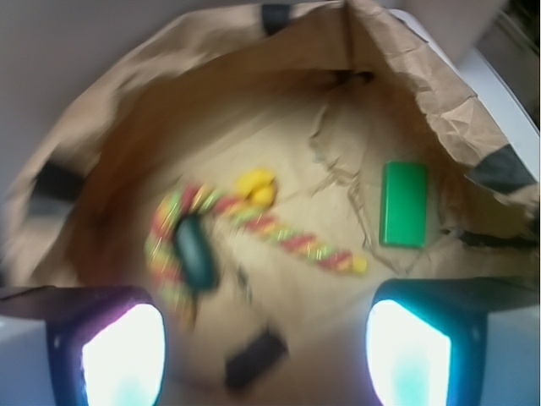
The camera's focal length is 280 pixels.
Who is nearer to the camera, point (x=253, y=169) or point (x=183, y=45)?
point (x=183, y=45)

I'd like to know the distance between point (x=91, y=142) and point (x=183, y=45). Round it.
8 cm

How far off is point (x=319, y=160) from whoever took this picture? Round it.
22 cm

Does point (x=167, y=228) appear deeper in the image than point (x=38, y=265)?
yes

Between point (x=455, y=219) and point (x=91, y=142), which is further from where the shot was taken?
point (x=455, y=219)

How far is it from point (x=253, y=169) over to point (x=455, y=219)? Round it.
15 cm

